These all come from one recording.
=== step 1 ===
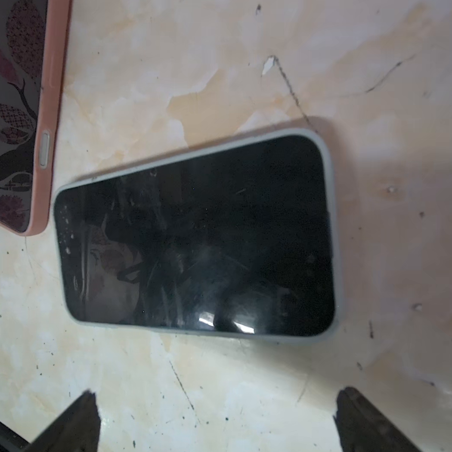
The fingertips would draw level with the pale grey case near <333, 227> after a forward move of 3.0 cm.
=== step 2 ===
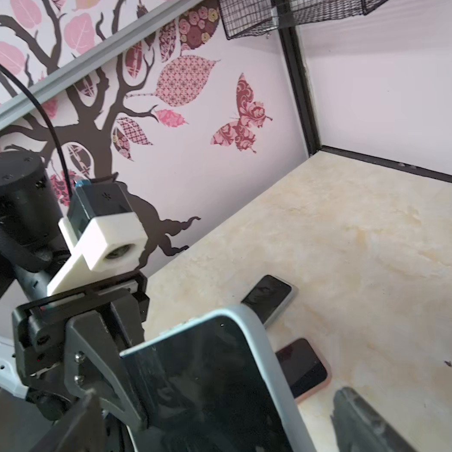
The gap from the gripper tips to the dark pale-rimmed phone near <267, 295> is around 44.4 cm.
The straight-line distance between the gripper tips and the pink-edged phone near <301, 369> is 35.8 cm.
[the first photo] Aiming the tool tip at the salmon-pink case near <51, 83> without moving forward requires 8.8 cm to the left and 8.8 cm up.
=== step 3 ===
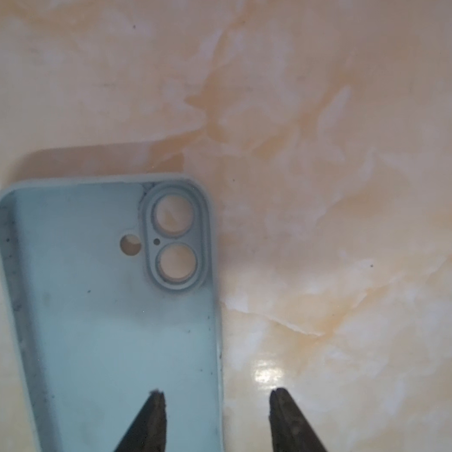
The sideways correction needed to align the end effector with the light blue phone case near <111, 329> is 4.1 cm to the left.
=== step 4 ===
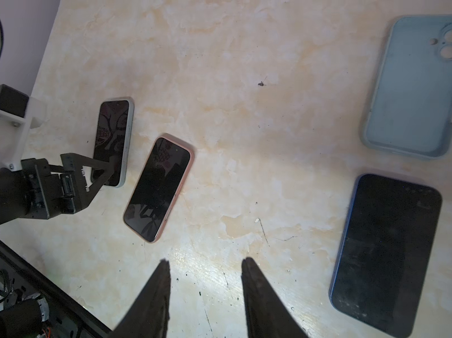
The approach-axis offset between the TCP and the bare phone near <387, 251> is 7.6 cm.
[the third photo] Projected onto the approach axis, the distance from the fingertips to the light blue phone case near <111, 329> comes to 2.8 cm.
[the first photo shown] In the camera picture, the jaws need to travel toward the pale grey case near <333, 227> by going up.
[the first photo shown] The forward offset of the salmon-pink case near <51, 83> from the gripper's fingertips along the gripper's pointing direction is 11.7 cm.
